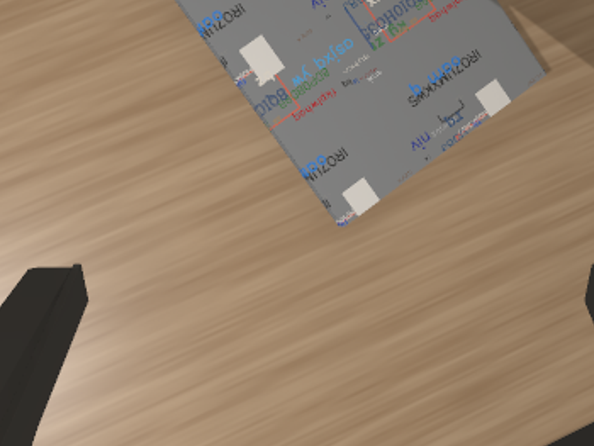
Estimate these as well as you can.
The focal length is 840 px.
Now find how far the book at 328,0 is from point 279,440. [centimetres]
Approximately 20.4cm.
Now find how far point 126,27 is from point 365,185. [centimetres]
Approximately 12.9cm.
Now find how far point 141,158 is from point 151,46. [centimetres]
Approximately 5.1cm.
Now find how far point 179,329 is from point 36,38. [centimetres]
Approximately 14.4cm.
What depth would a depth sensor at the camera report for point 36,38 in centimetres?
About 37.5cm.
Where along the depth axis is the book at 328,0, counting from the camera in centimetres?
38.2cm, roughly.
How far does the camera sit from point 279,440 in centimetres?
It's about 39.0cm away.
